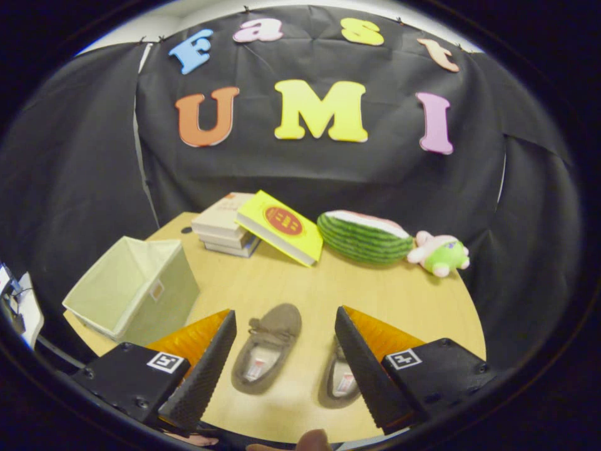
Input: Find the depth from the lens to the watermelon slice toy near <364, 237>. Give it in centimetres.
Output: ~52.8 cm
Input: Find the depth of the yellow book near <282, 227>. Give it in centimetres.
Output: ~57.8 cm
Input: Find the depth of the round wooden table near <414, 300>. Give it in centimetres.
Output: ~41.9 cm
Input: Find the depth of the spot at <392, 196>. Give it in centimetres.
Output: ~72.2 cm
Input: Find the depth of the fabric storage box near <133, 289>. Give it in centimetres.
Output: ~37.7 cm
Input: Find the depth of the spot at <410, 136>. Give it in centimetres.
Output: ~59.6 cm
